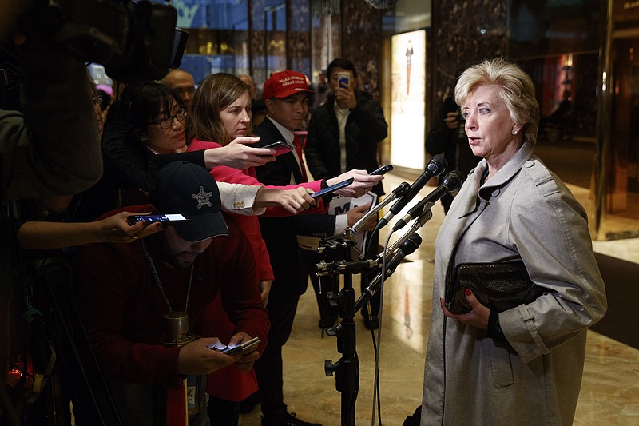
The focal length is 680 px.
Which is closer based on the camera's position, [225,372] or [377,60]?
[225,372]

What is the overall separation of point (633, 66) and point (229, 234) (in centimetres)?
582

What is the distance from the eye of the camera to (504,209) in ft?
6.89

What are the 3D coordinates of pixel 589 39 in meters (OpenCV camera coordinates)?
(2.70, -1.73, 6.78)

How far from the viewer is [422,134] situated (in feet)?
31.8

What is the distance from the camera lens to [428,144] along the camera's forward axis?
5.28 meters

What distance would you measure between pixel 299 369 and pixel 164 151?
5.96ft

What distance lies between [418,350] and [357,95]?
6.10 ft

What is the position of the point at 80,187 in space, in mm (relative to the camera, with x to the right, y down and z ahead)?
(-499, -53, 1415)

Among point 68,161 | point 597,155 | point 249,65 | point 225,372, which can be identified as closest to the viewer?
point 68,161

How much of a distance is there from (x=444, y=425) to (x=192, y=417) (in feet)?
2.69

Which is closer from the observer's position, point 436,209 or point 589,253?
point 589,253

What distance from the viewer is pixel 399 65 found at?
32.9 ft

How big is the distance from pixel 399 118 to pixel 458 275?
27.9 ft

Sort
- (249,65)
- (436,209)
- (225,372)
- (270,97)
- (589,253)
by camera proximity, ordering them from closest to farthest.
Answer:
1. (589,253)
2. (225,372)
3. (270,97)
4. (436,209)
5. (249,65)

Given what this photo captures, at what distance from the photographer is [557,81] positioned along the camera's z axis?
6.99 meters

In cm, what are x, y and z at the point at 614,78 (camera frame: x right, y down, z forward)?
(294, -134, 676)

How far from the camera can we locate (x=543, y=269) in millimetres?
1982

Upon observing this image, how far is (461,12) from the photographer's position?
821 centimetres

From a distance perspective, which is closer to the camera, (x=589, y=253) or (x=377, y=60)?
(x=589, y=253)

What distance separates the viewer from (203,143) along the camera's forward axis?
109 inches

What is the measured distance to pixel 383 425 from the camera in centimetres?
335

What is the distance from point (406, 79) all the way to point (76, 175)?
889 cm
